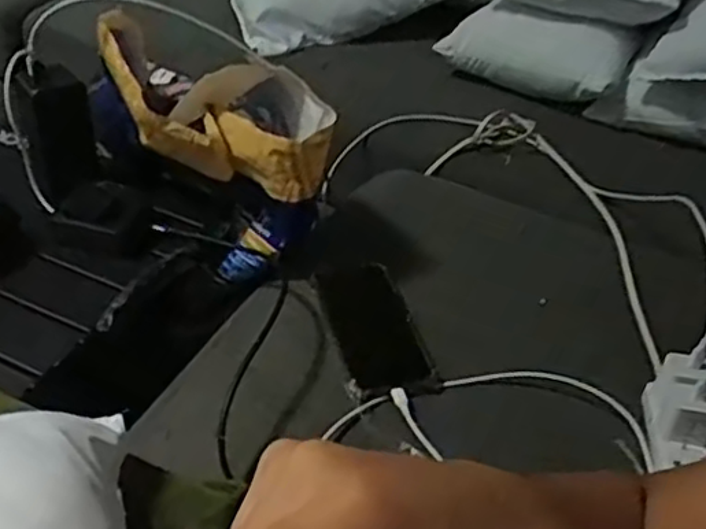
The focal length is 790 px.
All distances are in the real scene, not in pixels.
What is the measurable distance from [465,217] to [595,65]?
31.4 cm

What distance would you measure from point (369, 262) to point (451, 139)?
32.6cm

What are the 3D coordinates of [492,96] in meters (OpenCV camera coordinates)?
(0.203, -0.244, 1.146)

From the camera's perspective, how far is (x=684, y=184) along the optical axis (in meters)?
1.03

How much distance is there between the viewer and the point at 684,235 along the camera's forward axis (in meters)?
0.84

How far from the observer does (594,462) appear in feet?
2.26

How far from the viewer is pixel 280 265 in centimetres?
78.2

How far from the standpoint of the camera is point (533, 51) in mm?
1099

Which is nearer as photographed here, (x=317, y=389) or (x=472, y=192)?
(x=317, y=389)

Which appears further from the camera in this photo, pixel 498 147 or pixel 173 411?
pixel 498 147

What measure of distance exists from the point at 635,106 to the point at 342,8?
455 mm

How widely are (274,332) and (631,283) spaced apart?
1.335 ft

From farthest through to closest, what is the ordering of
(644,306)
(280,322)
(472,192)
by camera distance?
(472,192), (644,306), (280,322)

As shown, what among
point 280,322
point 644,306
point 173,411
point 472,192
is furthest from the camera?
point 472,192

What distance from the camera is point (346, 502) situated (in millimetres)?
202

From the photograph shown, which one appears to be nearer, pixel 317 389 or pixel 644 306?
pixel 317 389

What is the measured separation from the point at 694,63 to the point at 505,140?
0.24 m

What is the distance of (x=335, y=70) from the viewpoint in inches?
49.16

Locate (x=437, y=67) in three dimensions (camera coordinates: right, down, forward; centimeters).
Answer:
(12.5, -28.9, 115.8)

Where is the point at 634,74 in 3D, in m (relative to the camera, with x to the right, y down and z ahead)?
(0.358, -0.242, 1.008)

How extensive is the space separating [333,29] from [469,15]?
215 millimetres

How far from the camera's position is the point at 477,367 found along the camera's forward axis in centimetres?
91.0

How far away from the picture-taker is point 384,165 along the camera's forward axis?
3.519ft
